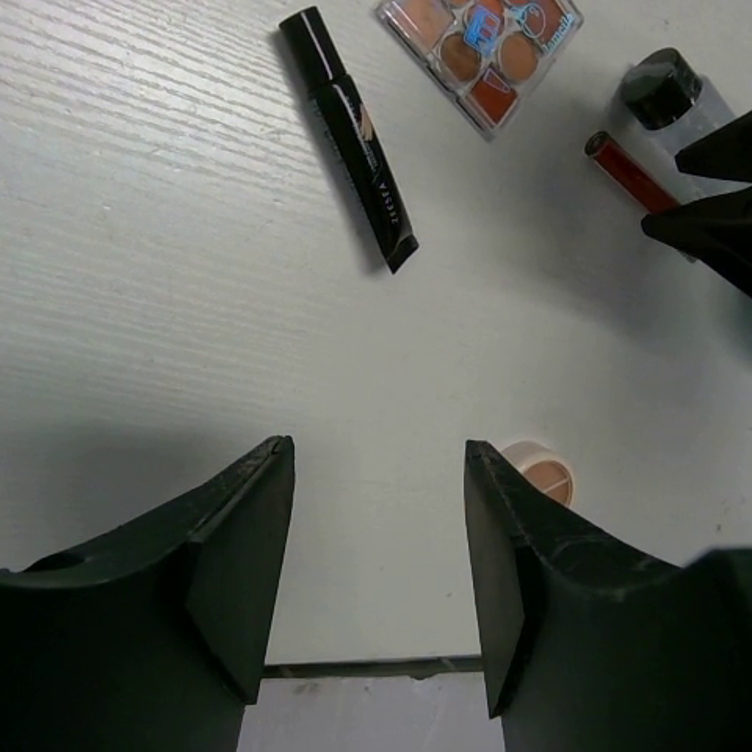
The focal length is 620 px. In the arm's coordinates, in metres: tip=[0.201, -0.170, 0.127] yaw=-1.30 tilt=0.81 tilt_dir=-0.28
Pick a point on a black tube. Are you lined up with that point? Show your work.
Black tube: at (336, 97)
Spot straight below the gripper: (251, 368)
Error right in the picture ≈ 0.031 m
Error up in the picture ≈ 0.101 m
Picture right, in the arm's axes = (cos(yaw), sin(yaw)) = (cos(-1.30), sin(-1.30)) = (0.267, -0.964)
Picture up, in the arm's axes = (-sin(yaw), cos(yaw)) = (0.964, 0.267)
Move = error right × picture right + error up × picture up = 0.031 × (0.267, -0.964) + 0.101 × (0.964, 0.267) = (0.106, -0.003) m
Target = tip + move = (0.201, -0.170) + (0.106, -0.003) = (0.307, -0.173) m
Distance to move = √(0.106² + (-0.003)²) = 0.106 m
Lined up (within 0.02 m)? 0.106 ≥ 0.02, so no
